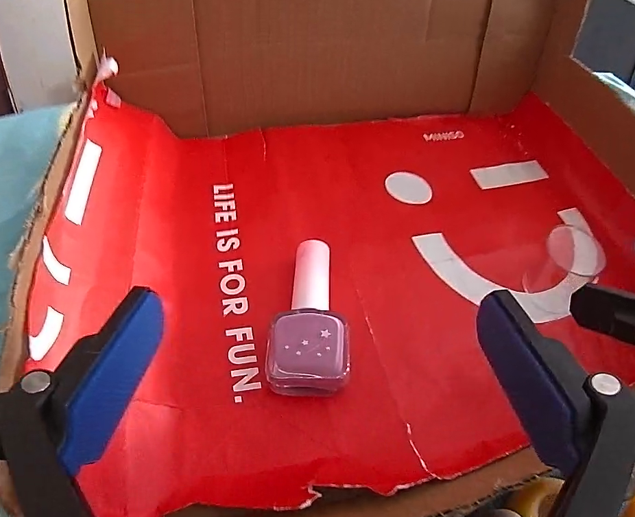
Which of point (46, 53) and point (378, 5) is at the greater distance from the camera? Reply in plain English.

Ranking point (46, 53) and point (378, 5) by depth, the farther comes out as point (46, 53).

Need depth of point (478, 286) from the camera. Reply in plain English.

Relative to the camera, point (478, 286) sits at a depth of 0.22 m.

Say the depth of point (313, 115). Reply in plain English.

Point (313, 115) is at a depth of 0.30 m.

